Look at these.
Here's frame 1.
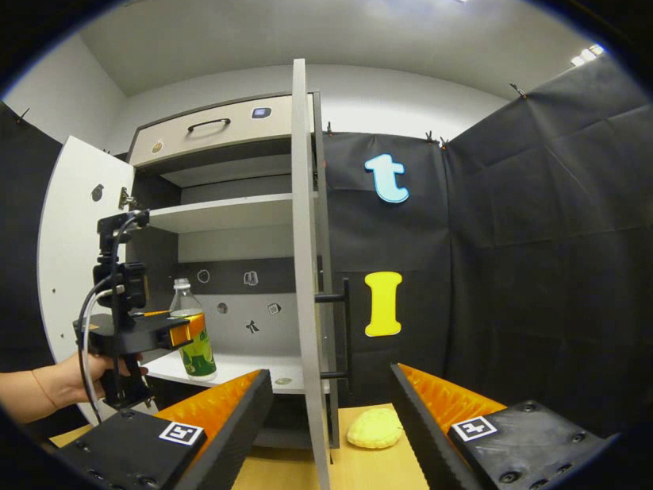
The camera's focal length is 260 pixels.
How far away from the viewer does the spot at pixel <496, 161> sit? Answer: 33.8in
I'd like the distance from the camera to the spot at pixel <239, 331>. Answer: 29.7in
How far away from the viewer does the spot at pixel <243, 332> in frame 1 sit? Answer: 29.8in
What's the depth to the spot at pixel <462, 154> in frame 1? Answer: 42.1in
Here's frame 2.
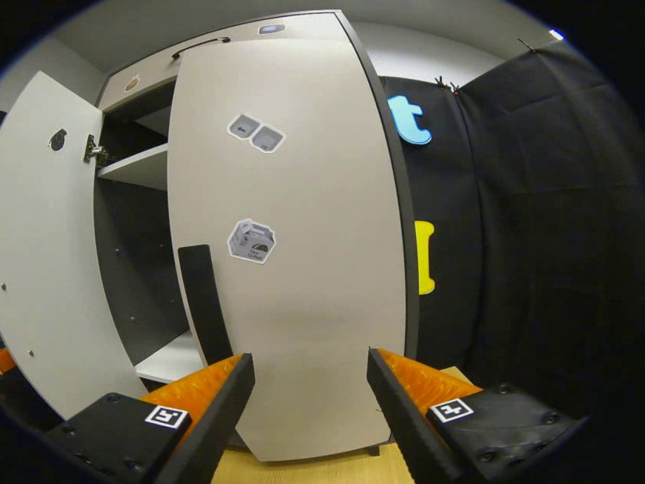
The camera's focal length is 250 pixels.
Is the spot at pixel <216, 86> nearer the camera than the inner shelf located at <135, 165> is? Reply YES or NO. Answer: YES
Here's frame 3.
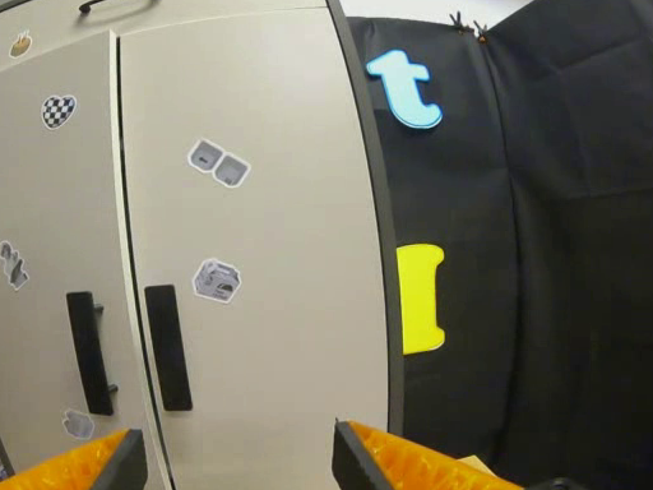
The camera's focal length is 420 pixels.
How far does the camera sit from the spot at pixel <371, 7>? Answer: 46.0in
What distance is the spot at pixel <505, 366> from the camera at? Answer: 44.6in
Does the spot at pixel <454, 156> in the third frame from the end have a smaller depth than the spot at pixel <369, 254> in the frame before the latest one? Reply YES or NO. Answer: NO
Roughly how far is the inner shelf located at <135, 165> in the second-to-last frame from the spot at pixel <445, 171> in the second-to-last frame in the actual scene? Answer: 41.0in
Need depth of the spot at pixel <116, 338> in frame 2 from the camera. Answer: 11.8in
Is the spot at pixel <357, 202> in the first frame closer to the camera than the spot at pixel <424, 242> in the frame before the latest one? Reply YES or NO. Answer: NO
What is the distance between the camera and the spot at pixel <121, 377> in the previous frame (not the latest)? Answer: 10.7in
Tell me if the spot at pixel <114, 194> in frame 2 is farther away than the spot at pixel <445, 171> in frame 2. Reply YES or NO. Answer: NO
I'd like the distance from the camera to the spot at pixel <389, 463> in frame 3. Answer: 4.4in
